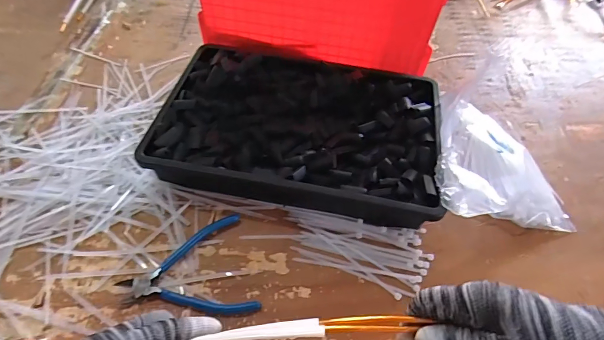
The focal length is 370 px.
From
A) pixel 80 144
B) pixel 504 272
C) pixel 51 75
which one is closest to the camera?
pixel 504 272

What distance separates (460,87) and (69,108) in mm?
646

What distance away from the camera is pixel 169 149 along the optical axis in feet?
1.47

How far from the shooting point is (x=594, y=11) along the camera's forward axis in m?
0.82

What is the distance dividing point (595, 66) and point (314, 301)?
0.70 meters

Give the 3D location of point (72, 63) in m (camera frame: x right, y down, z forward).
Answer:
(-0.388, -0.180, 0.619)

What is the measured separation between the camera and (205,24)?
616 millimetres

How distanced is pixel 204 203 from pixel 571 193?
505 millimetres

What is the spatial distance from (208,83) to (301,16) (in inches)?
7.34

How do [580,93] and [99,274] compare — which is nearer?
[99,274]

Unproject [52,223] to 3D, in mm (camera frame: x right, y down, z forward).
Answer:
(-298, 64, 437)

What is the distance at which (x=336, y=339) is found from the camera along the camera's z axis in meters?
0.38

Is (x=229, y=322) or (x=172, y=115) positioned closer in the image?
(x=229, y=322)

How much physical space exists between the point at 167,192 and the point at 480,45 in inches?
25.29

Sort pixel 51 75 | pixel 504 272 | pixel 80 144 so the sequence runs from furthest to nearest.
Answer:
pixel 51 75 → pixel 80 144 → pixel 504 272

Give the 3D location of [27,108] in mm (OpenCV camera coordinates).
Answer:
(-414, -93, 553)

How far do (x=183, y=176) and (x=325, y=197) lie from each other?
0.19m

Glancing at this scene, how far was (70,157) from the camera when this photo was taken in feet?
1.61

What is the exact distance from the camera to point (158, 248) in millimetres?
433

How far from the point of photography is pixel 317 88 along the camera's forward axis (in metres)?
0.55

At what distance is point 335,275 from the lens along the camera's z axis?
1.393 ft

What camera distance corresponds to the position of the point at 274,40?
619 millimetres
